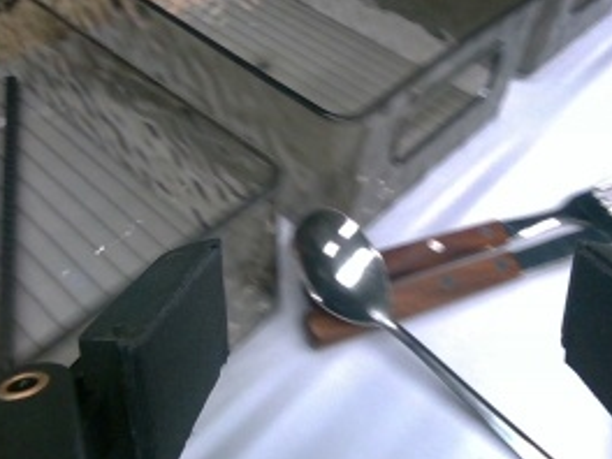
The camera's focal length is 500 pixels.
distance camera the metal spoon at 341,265 From where the picture was taken, the metal spoon at 341,265 is about 7.6 in away.
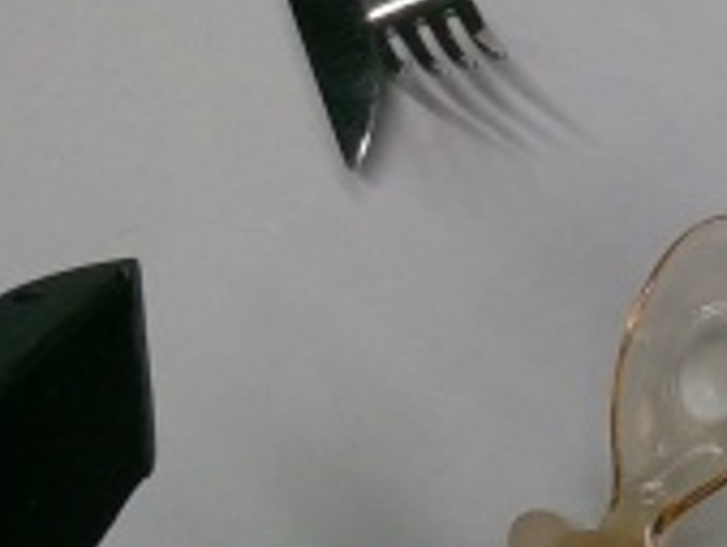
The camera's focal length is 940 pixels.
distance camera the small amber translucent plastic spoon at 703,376 From where the picture was taken, the small amber translucent plastic spoon at 703,376 is about 5.4 in away.
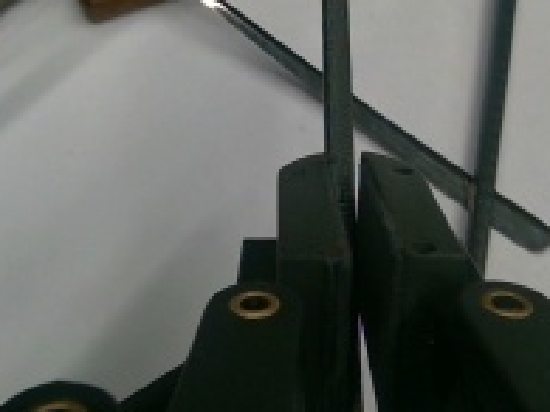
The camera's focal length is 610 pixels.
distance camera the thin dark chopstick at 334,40 From where the picture was taken, the thin dark chopstick at 334,40 is about 4.3 in away.
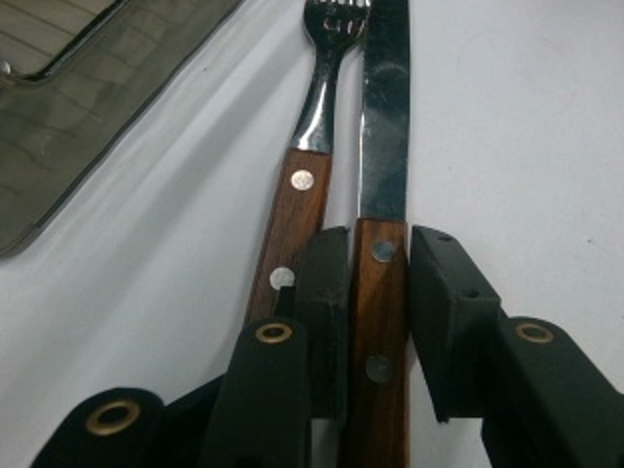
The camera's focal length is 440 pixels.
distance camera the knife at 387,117 From where the picture was taken, the knife at 387,117 is about 4.9 in away.
